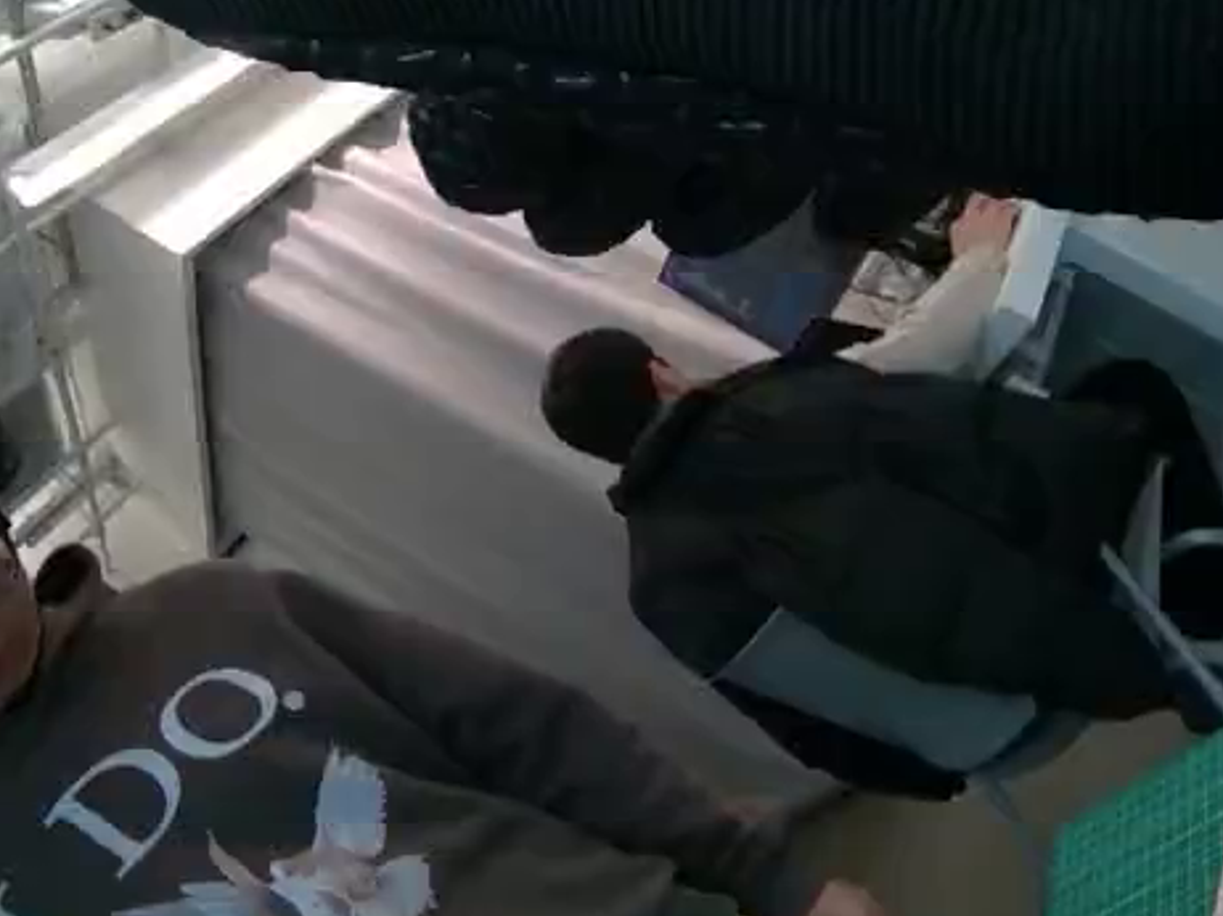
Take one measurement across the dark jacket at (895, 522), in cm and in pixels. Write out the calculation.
True span: about 31.3 cm
Opposite edges: (882, 664), (910, 377)
Span in the image = sqrt((910 - 882)^2 + (664 - 377)^2) = 288 px
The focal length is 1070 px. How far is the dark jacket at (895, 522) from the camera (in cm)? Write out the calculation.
Depth = focal length * true span / span in the image = 1070 * 31.3 / 288 = 116.3 cm
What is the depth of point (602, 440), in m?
1.560
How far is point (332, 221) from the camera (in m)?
3.139
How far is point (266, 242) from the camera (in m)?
3.067
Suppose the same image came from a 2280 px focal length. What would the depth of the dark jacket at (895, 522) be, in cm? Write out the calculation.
Depth = focal length * true span / span in the image = 2280 * 31.3 / 288 = 247.8 cm
